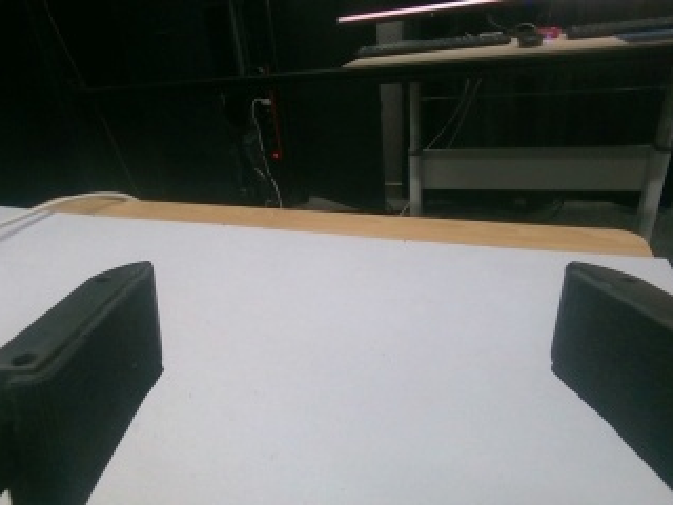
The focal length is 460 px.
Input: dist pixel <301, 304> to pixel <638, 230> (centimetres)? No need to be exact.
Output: 168
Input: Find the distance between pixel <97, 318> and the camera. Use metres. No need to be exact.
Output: 0.07
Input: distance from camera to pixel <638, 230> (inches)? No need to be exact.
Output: 65
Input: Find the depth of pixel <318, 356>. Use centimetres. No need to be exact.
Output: 29
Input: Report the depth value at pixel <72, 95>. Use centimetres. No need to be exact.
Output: 133
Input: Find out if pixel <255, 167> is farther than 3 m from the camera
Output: no
